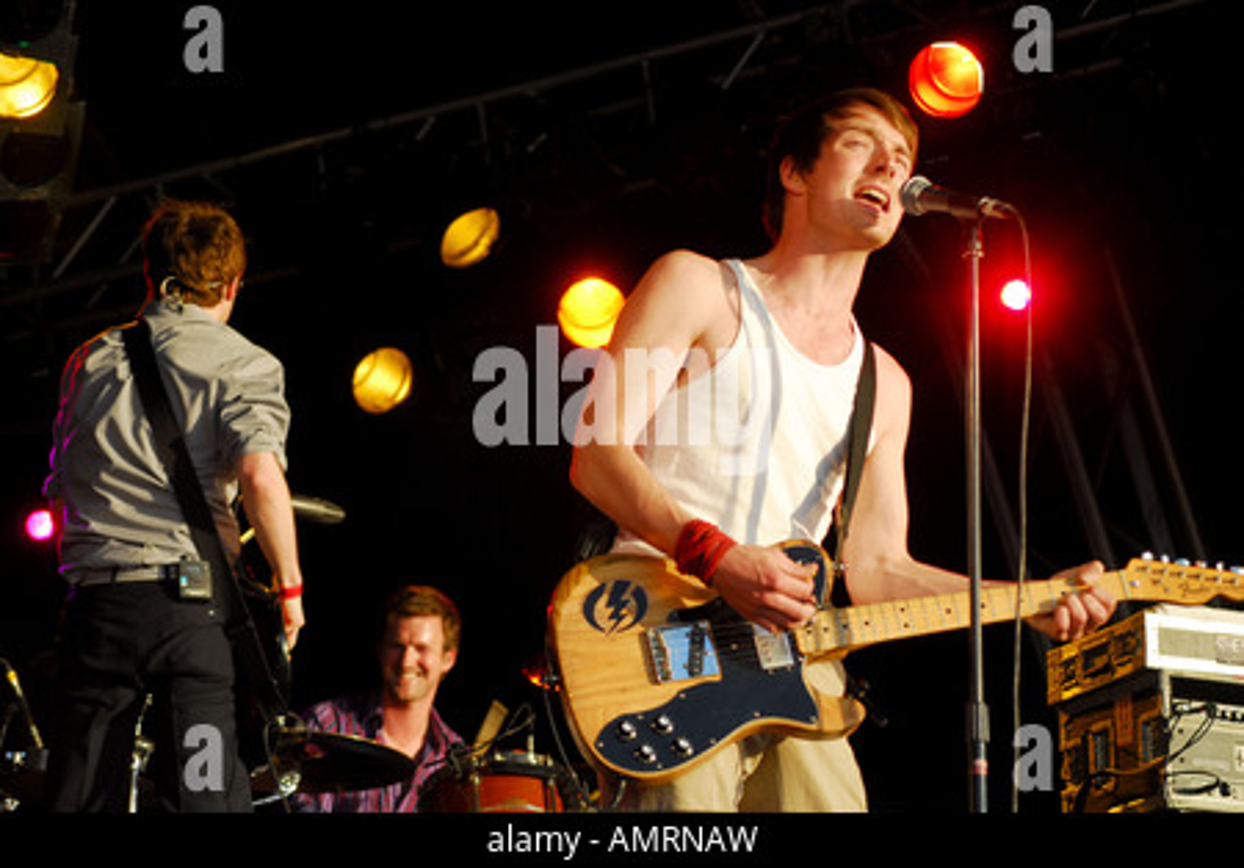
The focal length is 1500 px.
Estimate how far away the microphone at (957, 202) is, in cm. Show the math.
Edges: (900, 200), (1016, 208)
True size parallel to the image plane ≈ 28.7 cm
Size in the image = √((1016 - 900)² + (208 - 200)²) = 116 px
Distance from the camera = focal length · true size / size in the image = 1500 · 28.7 / 116 = 371.1 cm
